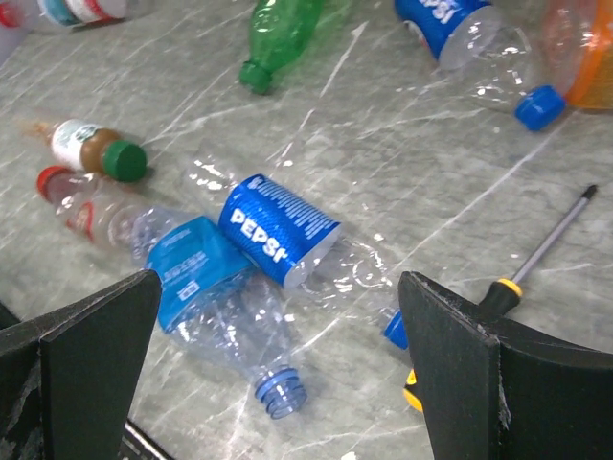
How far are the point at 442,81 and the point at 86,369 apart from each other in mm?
364

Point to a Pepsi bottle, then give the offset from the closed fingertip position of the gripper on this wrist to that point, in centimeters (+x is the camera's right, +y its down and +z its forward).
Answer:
[276,228], offset (-1.2, -1.9, 15.4)

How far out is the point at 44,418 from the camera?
0.08m

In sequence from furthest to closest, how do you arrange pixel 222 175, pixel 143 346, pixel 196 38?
pixel 196 38
pixel 222 175
pixel 143 346

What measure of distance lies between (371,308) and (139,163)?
26.8 cm

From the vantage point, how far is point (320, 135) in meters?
0.38

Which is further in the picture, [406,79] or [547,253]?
[406,79]

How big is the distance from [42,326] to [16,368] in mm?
19

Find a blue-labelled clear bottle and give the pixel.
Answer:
[212, 287]

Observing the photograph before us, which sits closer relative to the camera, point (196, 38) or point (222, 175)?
point (222, 175)

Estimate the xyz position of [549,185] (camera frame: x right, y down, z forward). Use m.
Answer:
(0.180, -0.033, 0.311)

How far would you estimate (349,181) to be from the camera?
35.8 cm

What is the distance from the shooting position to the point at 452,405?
10.1 cm

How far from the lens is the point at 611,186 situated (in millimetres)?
299

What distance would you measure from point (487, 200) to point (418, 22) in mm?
166

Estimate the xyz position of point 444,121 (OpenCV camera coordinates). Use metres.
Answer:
(0.117, -0.093, 0.355)

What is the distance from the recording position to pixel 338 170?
1.198ft

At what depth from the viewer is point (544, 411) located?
6.4cm

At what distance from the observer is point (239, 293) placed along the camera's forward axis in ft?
1.03
